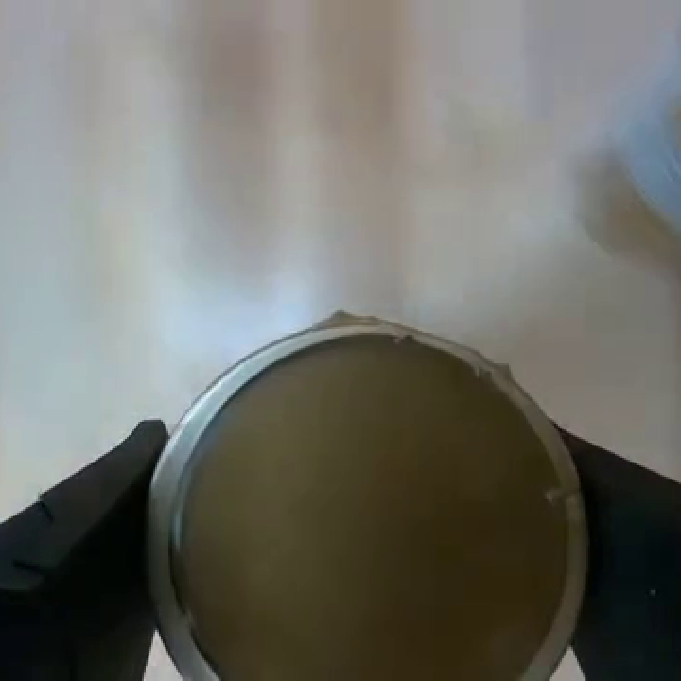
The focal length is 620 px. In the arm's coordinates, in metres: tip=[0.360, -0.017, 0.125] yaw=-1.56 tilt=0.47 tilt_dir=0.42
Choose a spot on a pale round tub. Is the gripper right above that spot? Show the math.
Pale round tub: at (367, 502)
Spot straight below the gripper: (343, 453)
Offset right in the picture: about 0.006 m
Offset up in the picture: about -0.003 m
Picture right, in the arm's axes = (cos(yaw), sin(yaw)) = (cos(-1.56), sin(-1.56)) = (0.011, -1.000)
Picture up, in the arm's axes = (-sin(yaw), cos(yaw)) = (1.000, 0.011)
Move = offset right * picture right + offset up * picture up = 0.006 * (0.011, -1.000) + (-0.003) * (1.000, 0.011) = (-0.003, -0.006) m
Target = tip + move = (0.360, -0.017) + (-0.003, -0.006) = (0.357, -0.023) m
Length of the move = sqrt((-0.003)^2 + (-0.006)^2) = 0.007 m
Lined up (within 0.02 m)? 0.007 < 0.02, so yes
